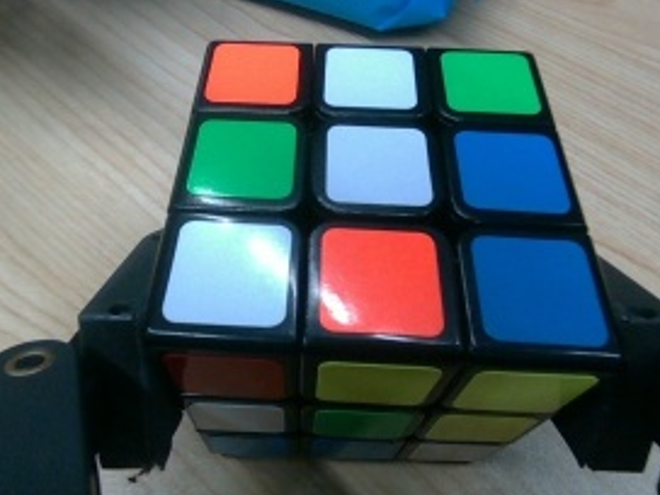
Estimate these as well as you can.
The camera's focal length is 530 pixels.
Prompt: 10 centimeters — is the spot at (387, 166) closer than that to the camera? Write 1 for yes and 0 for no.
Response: 1

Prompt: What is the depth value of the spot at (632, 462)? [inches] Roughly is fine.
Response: Close to 3 inches.

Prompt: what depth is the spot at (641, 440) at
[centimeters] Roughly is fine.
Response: The camera is 7 centimeters from the spot at (641, 440).

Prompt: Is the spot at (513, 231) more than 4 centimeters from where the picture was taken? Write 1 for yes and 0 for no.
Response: 1

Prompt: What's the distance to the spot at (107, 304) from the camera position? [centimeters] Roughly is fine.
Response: Close to 6 centimeters.

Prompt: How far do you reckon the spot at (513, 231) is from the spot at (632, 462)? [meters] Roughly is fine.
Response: Roughly 0.04 meters in a straight line.

